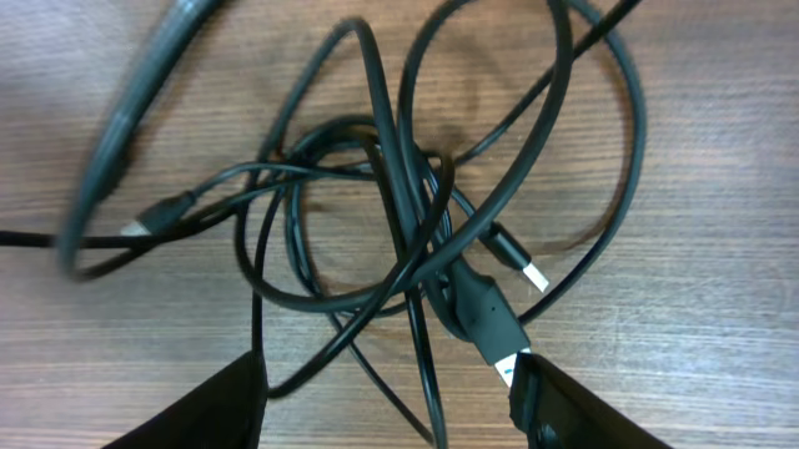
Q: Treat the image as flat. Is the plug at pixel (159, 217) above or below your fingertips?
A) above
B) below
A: A
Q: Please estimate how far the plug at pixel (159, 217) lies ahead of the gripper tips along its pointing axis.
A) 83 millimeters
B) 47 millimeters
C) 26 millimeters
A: A
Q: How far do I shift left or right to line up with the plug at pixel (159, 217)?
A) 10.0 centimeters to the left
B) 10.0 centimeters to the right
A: A
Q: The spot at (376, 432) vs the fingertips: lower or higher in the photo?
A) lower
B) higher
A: A
